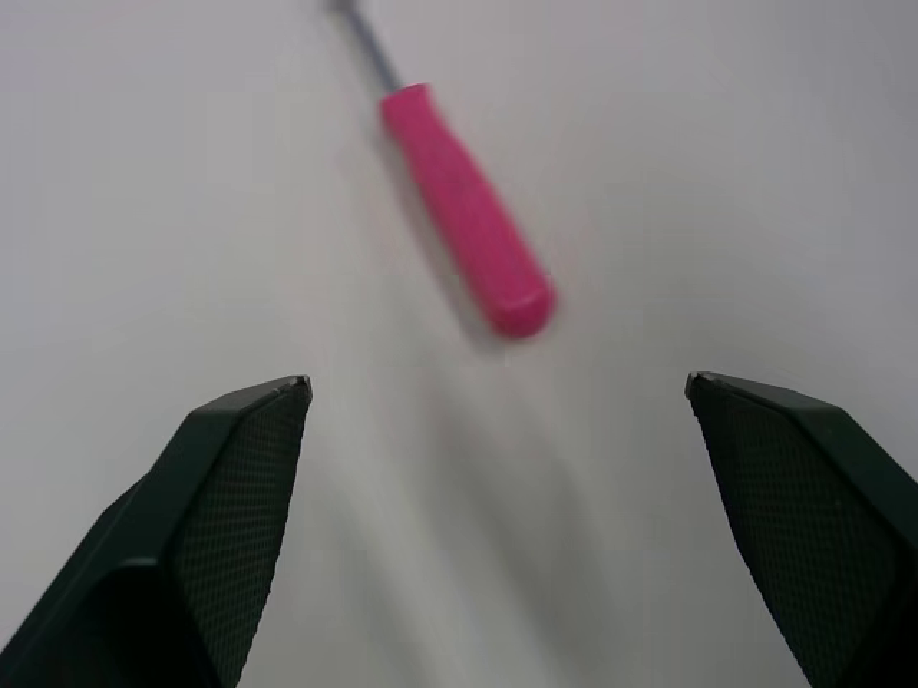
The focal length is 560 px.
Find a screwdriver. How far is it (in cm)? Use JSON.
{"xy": [511, 290], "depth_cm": 15.9}
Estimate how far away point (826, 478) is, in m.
0.064
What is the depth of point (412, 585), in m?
0.148
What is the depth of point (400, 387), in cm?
16.7
